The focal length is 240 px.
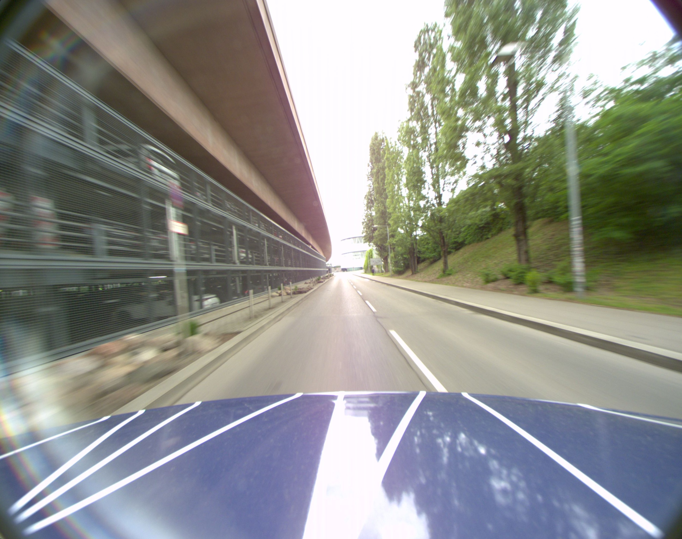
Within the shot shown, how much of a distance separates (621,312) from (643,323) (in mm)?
1288

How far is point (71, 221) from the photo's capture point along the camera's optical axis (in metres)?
5.23

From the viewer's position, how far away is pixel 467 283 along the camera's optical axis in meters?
17.6

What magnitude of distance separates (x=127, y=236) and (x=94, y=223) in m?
0.83

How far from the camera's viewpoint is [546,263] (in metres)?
13.5

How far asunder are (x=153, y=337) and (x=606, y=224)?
17.1m

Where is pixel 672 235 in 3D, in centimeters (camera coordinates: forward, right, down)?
(889, 1226, -134)

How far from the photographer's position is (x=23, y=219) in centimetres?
465

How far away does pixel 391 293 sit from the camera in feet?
50.5

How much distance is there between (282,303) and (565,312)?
34.3 ft

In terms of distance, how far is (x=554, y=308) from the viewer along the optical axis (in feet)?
24.7

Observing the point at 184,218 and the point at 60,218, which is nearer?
the point at 60,218

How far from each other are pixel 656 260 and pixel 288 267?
75.5ft

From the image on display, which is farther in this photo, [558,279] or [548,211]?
[548,211]

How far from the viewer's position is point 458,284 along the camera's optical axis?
18.2 meters

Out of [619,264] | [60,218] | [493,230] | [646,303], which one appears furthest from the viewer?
[493,230]

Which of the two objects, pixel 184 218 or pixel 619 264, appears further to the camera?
pixel 619 264

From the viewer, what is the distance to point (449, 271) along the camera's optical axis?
22024 mm

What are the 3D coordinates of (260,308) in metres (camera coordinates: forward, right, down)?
(11.25, -3.83, 1.70)

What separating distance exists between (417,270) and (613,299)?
24.5 metres

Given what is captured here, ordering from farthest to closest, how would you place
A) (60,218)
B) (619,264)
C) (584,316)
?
1. (619,264)
2. (584,316)
3. (60,218)

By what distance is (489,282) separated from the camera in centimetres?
1524

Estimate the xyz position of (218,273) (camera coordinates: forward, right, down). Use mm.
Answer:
(10718, -5557, 60)
